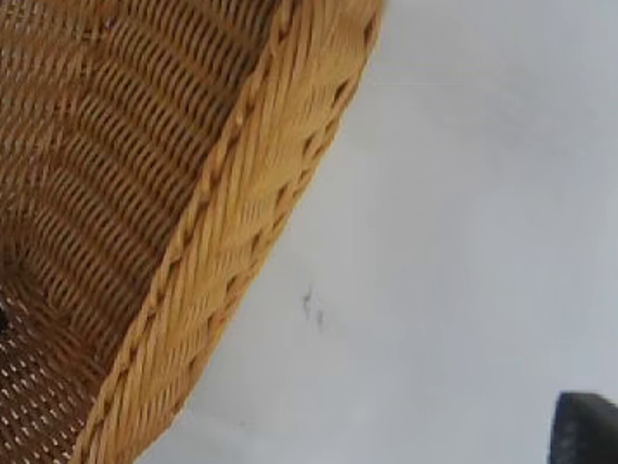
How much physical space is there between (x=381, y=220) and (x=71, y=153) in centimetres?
16.1

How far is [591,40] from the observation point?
0.280 m

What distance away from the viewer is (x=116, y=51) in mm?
388

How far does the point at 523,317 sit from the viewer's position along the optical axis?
29.7cm

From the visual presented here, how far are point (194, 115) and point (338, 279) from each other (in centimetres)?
9.4

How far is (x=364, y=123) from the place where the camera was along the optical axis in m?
0.326

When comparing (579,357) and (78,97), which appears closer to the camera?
(579,357)

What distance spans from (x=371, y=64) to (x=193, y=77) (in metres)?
0.082

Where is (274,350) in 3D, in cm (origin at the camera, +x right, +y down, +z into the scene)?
(-1.4, 4.8, 35.6)

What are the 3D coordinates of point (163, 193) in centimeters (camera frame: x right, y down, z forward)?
(-6.3, -1.7, 38.0)

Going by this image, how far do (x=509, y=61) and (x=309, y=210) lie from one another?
95 mm

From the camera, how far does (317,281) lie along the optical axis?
34.2 centimetres

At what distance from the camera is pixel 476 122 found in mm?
302

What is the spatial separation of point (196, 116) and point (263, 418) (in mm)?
127

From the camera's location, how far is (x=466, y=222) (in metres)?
0.305

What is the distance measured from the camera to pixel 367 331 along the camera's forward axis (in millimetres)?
330

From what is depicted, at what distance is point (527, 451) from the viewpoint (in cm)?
29.9

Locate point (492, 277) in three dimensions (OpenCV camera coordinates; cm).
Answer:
(6.2, 1.5, 30.2)

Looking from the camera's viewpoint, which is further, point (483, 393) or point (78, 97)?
point (78, 97)

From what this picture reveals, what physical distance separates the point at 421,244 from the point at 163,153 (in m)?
0.126

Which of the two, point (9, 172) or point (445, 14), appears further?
point (9, 172)
